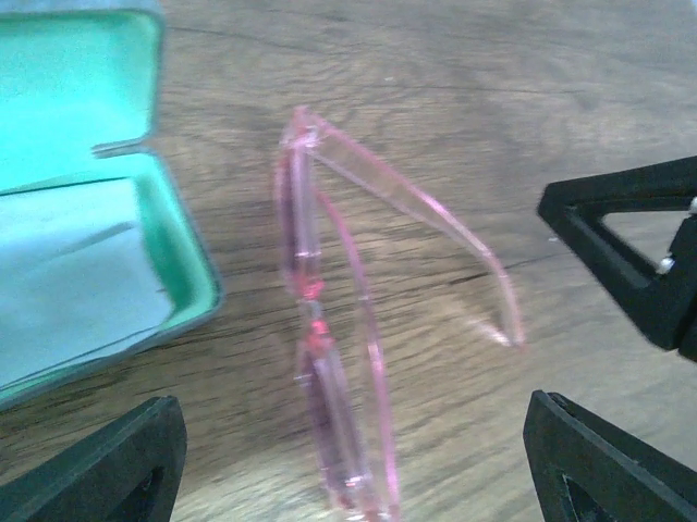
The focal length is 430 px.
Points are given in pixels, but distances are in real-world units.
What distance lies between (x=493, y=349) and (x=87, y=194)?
0.594 feet

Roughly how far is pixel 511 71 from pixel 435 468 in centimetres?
24.8

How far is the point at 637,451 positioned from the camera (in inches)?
2.53

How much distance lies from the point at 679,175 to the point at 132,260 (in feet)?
0.606

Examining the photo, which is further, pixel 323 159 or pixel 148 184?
pixel 323 159

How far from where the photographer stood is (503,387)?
0.657 feet

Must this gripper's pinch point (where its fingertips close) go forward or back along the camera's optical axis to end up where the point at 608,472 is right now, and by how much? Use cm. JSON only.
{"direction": "back", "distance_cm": 3.0}

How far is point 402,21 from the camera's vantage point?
0.254 m

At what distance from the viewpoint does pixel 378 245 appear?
198 mm

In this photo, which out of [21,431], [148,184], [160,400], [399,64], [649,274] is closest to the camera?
[160,400]

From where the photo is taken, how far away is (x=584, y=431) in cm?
7.2

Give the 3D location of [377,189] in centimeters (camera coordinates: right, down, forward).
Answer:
(1.2, -3.6, 20.7)

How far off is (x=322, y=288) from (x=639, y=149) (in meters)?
0.278

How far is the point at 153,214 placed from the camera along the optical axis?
154 mm

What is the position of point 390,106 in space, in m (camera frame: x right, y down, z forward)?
(0.020, -0.085, 0.228)

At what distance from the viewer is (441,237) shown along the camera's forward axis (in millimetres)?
214

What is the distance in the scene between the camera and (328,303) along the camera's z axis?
0.587 feet

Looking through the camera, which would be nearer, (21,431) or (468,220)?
(21,431)

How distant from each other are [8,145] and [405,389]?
0.164 metres

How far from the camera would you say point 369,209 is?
7.96 inches

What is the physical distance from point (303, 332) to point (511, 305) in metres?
0.111

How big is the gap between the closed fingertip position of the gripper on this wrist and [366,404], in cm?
8.0

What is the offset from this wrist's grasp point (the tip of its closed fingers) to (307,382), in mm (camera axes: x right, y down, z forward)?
(-18, 11, 70)

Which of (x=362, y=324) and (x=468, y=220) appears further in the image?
(x=468, y=220)

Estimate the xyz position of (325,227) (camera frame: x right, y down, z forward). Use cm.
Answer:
(-1.2, -1.6, 19.0)

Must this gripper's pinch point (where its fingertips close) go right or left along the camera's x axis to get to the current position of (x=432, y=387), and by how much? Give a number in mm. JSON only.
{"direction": "right", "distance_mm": 34}

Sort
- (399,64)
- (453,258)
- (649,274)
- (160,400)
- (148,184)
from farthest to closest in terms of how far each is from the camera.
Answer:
(399,64) → (453,258) → (649,274) → (148,184) → (160,400)
